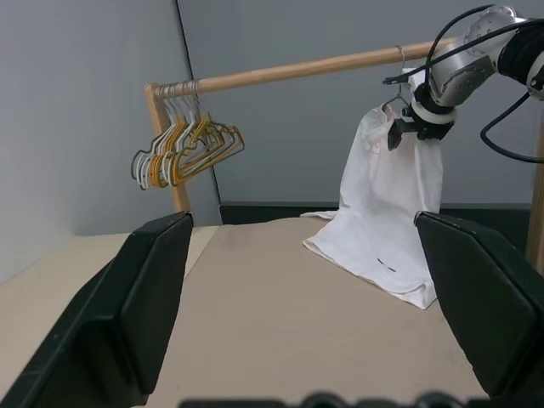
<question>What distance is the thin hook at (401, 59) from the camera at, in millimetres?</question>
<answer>Somewhere near 588 millimetres.</answer>
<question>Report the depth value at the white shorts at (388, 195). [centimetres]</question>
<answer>About 58.7 centimetres.</answer>
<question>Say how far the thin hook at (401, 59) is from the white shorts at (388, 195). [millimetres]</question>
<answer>I'd say 243 millimetres.</answer>
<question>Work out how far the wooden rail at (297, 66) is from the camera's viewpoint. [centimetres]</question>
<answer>The depth is 64.4 centimetres.</answer>
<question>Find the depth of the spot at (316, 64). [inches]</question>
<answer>Close to 24.7 inches.</answer>
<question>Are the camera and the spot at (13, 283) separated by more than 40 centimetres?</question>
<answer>Yes.</answer>
